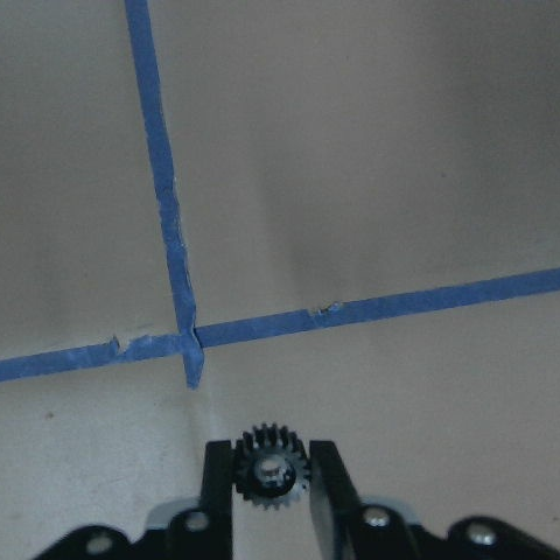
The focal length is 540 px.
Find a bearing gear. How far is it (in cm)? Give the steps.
Pixel: (271, 463)
Opposite edges: (272, 425), (272, 505)
Apparent size = 505 - 425 = 80 px
Physical size ≈ 2.3 cm
Distance from the camera = focal length · physical size / apparent size = 540 · 2.3 / 80 = 15.5 cm
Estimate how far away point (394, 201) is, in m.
0.244
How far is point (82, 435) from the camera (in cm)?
25.3
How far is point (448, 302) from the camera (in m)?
0.246
